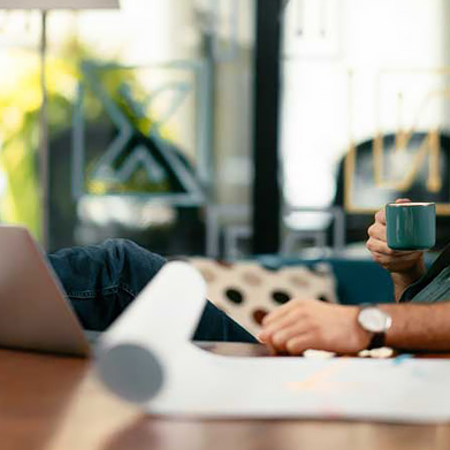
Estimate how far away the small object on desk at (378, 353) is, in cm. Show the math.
Edge pixels: (357, 355), (395, 352)
True size ≈ 5.7 cm
Apparent size = √((395 - 357)² + (355 - 352)²) = 38 px
Focal length ≈ 2020 px
Depth = focal length · true size / apparent size = 2020 · 5.7 / 38 = 303.0 cm
